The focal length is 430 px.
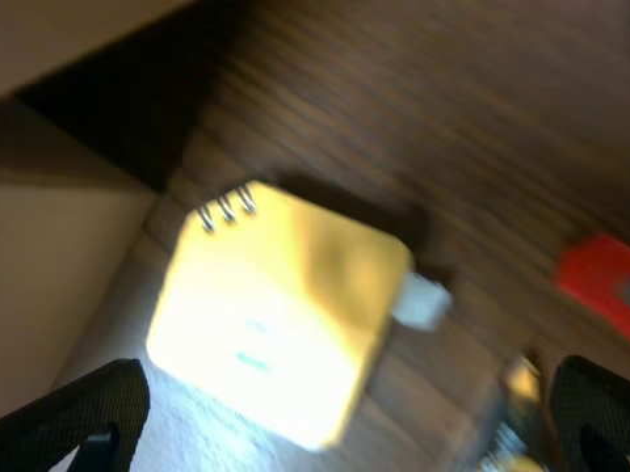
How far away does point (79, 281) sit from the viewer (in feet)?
0.51

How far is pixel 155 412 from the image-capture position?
18.4 cm

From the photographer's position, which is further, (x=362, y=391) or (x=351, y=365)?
(x=362, y=391)

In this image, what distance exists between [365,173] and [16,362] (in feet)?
0.45

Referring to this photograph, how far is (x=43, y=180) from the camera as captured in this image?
0.389ft

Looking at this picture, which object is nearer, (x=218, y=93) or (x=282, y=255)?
(x=282, y=255)

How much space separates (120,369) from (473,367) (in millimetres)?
120

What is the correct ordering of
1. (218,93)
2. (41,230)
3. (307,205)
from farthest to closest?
(218,93)
(307,205)
(41,230)

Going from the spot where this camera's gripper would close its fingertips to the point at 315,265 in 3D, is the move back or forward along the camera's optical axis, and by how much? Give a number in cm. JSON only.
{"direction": "forward", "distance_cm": 5.0}

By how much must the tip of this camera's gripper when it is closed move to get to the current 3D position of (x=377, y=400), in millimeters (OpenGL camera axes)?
(17, -29, -69)

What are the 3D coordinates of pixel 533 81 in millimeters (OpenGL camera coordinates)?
(78, 55, -145)

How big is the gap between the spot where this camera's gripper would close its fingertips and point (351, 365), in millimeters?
49

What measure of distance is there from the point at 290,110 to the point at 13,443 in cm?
13.1

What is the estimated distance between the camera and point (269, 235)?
14.7 cm

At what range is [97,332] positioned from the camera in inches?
7.36

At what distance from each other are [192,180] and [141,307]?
0.06 meters

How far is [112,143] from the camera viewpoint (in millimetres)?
181

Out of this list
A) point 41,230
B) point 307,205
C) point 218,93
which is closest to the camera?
point 41,230

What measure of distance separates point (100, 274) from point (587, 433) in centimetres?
16.3

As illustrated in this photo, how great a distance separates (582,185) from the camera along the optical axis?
0.14 m

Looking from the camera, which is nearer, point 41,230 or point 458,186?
point 41,230

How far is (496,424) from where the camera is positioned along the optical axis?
0.15m

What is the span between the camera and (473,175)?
0.15 meters

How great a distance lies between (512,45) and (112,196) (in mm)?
148

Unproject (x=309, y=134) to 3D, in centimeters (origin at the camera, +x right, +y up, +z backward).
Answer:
(-0.2, 3.9, -16.3)

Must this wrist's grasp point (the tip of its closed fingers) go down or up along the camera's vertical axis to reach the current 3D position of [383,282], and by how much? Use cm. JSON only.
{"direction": "up", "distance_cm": 1.9}

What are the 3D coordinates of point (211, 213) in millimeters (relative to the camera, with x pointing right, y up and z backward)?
(-36, 8, -154)
